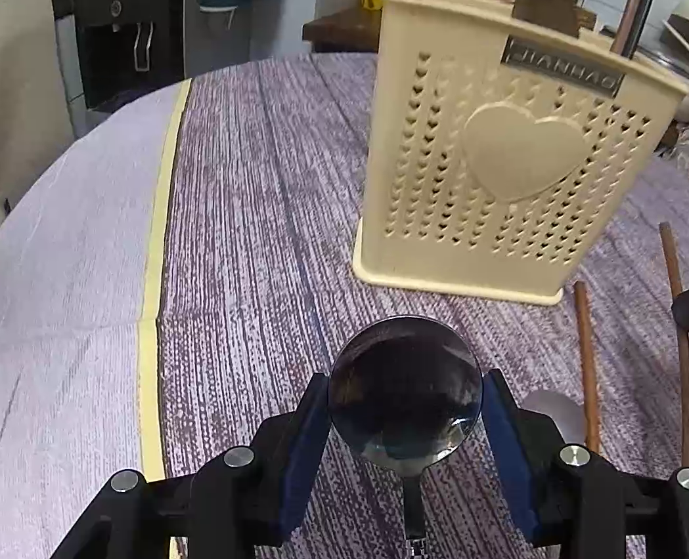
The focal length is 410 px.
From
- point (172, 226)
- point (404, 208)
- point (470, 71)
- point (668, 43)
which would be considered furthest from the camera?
point (668, 43)

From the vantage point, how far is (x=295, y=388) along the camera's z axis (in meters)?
0.18

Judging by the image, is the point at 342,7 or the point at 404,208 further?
the point at 342,7

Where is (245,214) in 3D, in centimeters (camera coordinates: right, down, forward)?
(-6.7, -4.3, 26.4)

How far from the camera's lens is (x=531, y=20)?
0.505 ft

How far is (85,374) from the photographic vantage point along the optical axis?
175mm

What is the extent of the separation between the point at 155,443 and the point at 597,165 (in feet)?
0.77

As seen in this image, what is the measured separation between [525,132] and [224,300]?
6.72 inches

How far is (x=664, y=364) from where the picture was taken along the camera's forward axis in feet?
0.64

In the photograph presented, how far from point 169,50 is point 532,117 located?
2.321ft

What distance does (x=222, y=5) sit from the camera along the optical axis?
573 millimetres

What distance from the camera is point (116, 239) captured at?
0.24 m

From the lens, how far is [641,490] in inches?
2.30

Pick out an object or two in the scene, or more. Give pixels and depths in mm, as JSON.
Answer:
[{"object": "ladle", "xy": [405, 394], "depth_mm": 100}, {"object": "cream holder", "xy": [510, 165], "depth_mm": 159}]

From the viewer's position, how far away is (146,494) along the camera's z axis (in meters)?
0.07

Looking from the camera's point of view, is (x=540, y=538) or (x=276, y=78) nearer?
(x=540, y=538)

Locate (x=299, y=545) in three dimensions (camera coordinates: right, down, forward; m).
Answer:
(-0.022, 0.104, 0.134)

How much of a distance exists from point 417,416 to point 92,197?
29.5 centimetres
